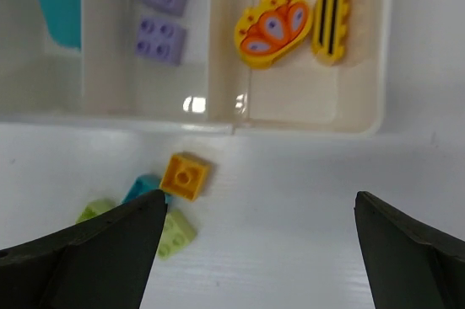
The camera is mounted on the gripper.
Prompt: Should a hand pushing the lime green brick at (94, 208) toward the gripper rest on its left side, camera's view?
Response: yes

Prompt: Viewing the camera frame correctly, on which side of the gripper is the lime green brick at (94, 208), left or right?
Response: left

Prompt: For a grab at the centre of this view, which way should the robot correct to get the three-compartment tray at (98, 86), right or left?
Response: left

